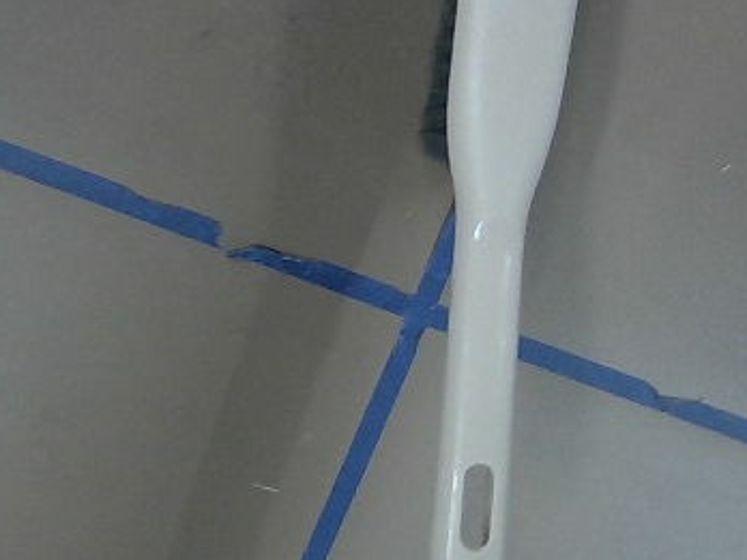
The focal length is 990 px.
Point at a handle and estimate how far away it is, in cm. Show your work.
Location: (484, 318)
Edges: (445, 397), (511, 403)
Size in the image = sqrt((511 - 445)**2 + (403 - 397)**2) = 66 px
Actual size ~ 2.2 cm
Distance from the camera = focal length * actual size / size in the image = 990 * 2.2 / 66 = 33.0 cm
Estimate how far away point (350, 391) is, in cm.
39.8
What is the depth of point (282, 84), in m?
0.36
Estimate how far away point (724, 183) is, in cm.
39.8
